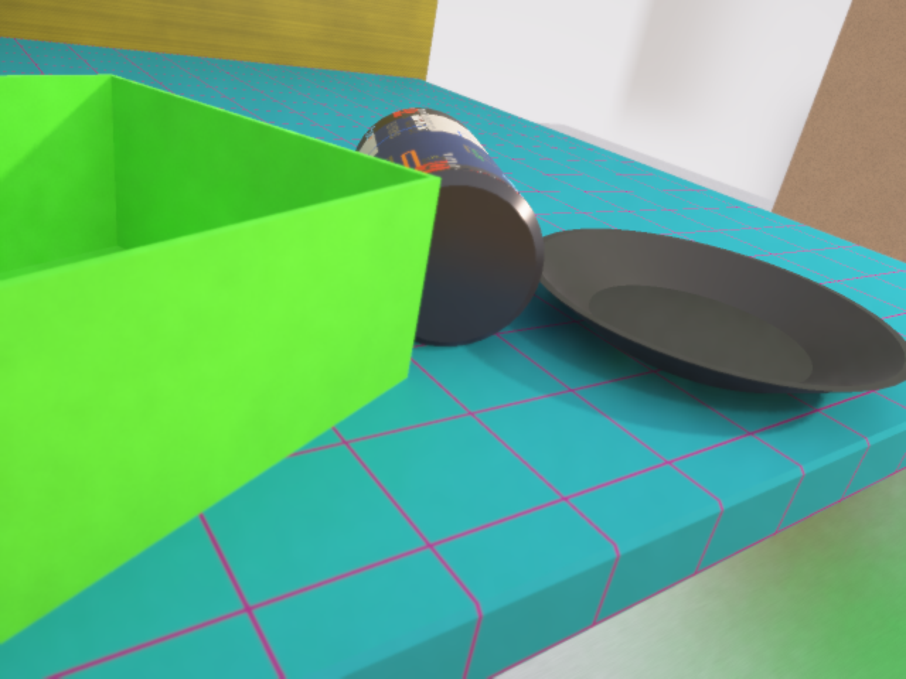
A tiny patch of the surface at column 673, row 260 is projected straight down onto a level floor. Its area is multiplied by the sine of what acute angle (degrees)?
57
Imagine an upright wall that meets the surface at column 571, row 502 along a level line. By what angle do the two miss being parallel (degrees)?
90
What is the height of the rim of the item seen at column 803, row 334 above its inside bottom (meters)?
0.02
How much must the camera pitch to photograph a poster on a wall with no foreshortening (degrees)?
26
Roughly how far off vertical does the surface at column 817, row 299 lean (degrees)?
57
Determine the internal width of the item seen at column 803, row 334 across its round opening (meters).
0.15
